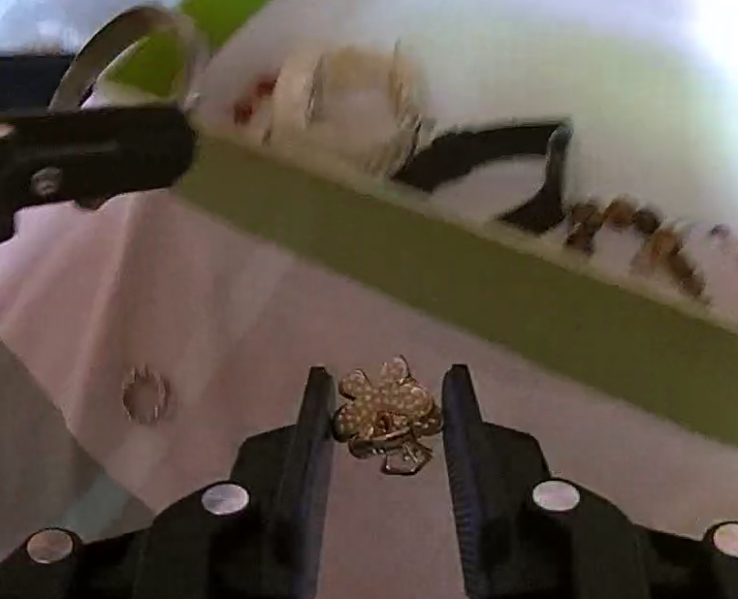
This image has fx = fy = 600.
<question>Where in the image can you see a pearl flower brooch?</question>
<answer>x=385, y=415</answer>
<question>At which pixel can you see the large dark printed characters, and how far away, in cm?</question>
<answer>I don't see any large dark printed characters in this image.</answer>
